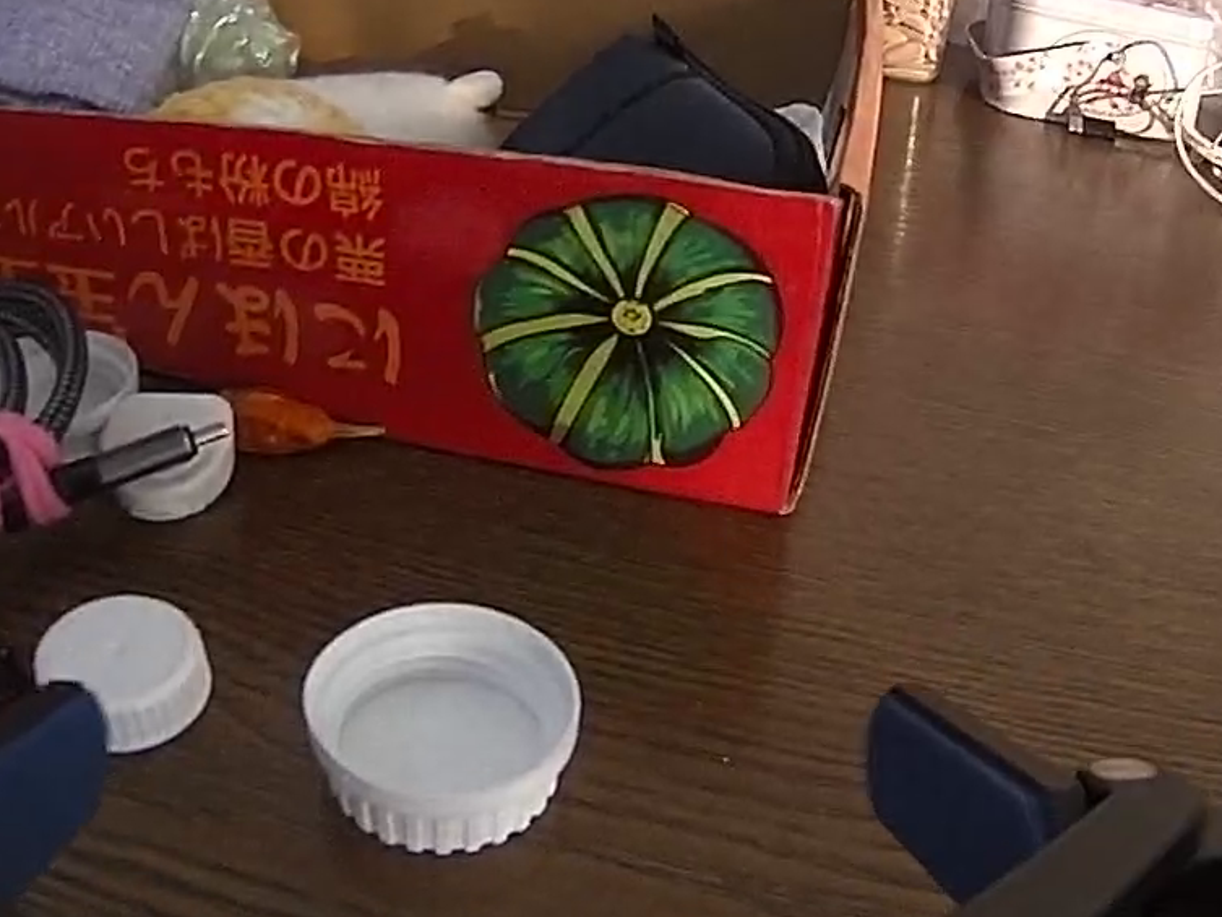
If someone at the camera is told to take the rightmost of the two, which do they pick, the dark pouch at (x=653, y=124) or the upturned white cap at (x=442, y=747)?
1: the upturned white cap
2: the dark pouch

2

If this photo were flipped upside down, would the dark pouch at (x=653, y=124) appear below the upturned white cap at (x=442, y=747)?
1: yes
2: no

1

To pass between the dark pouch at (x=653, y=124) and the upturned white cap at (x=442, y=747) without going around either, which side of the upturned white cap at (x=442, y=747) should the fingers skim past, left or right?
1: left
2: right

2

